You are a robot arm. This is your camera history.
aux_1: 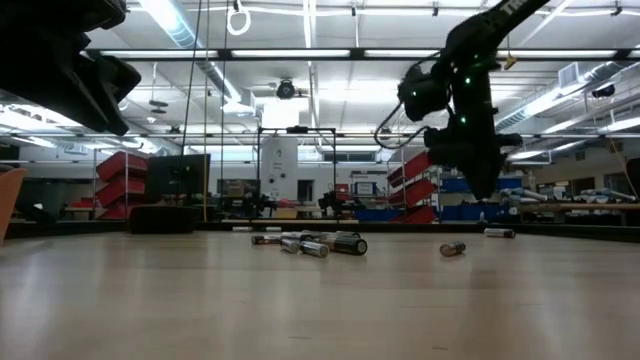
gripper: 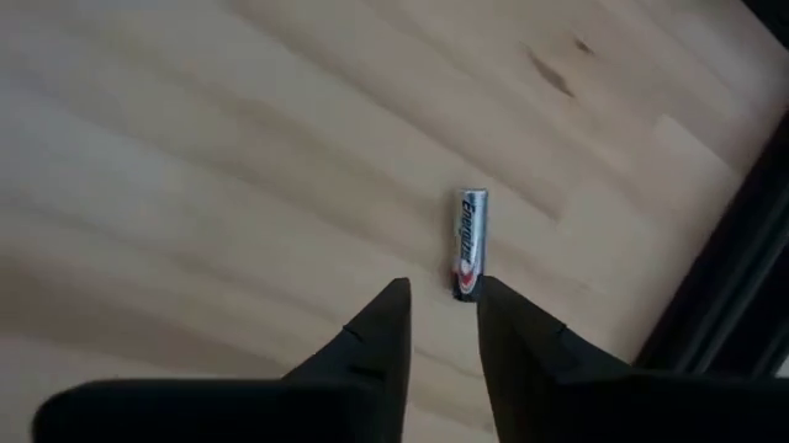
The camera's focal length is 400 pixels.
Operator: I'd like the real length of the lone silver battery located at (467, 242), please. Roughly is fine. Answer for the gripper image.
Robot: 5 cm
